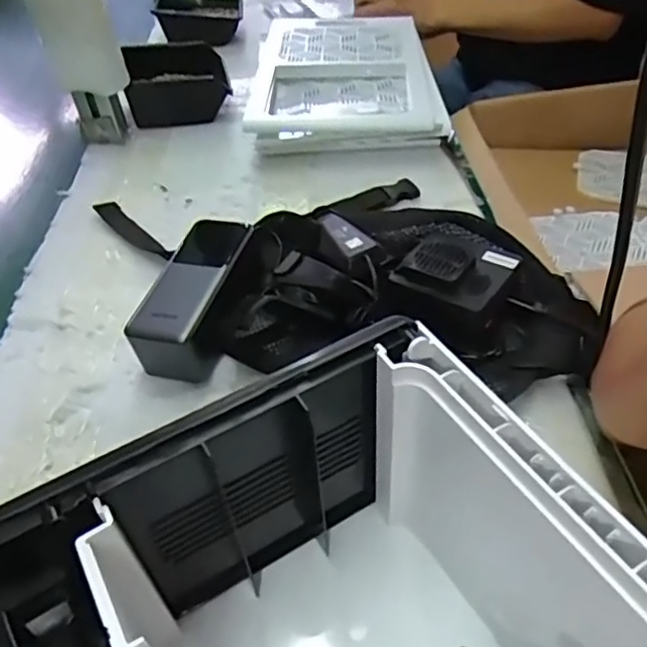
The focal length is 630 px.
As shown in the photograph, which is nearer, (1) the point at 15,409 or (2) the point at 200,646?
(2) the point at 200,646

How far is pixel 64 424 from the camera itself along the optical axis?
43.9 centimetres

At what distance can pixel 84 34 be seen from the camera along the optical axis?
0.668m

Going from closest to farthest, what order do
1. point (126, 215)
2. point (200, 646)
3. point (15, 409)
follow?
point (200, 646) < point (15, 409) < point (126, 215)

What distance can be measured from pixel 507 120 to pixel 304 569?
2.694ft

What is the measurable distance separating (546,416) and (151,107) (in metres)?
0.612

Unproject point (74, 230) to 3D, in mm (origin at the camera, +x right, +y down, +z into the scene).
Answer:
(-244, -92, 614)

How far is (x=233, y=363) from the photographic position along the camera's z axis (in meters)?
0.468

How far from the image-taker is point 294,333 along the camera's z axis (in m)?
0.455

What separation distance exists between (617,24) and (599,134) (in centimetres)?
20.7

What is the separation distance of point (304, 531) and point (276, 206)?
1.232 feet

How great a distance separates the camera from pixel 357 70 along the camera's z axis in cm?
81.9

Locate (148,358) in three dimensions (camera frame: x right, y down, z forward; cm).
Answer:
(-12.6, 2.5, 45.0)

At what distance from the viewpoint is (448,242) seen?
47.2 centimetres

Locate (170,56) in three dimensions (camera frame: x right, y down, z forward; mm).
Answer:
(-210, -366, 858)

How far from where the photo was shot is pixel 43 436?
1.426ft

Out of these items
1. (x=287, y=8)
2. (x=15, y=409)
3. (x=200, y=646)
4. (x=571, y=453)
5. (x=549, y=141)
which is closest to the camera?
(x=200, y=646)

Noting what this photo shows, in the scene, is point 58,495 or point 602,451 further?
point 602,451

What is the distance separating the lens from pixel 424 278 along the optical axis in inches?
17.70

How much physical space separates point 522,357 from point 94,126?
580mm

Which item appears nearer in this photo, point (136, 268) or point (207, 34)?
point (136, 268)

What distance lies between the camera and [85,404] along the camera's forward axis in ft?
1.476

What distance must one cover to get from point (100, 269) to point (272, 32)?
22.15 inches
